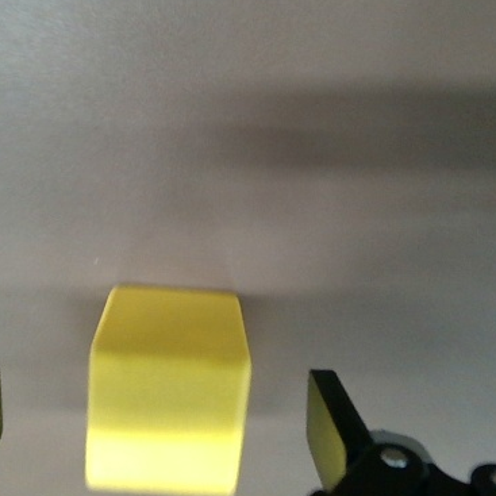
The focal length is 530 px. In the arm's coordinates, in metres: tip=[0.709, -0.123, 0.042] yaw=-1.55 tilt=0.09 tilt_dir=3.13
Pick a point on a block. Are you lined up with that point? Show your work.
Block: at (170, 358)
Spot straight below the gripper: (159, 383)
Offset right in the image ≈ 0.004 m
Offset up in the image ≈ 0.010 m
Image right, in the arm's axes = (cos(yaw), sin(yaw)) = (cos(-1.55), sin(-1.55)) = (0.021, -1.000)
Image up, in the arm's axes = (-sin(yaw), cos(yaw)) = (1.000, 0.021)
Move = offset right * image right + offset up * image up = 0.004 * (0.021, -1.000) + 0.010 * (1.000, 0.021) = (0.010, -0.004) m
Goal = tip + move = (0.709, -0.123) + (0.010, -0.004) = (0.719, -0.127) m
Length of the move = sqrt(0.010^2 + (-0.004)^2) = 0.011 m
Lined up (within 0.02 m)? 0.011 < 0.02, so yes
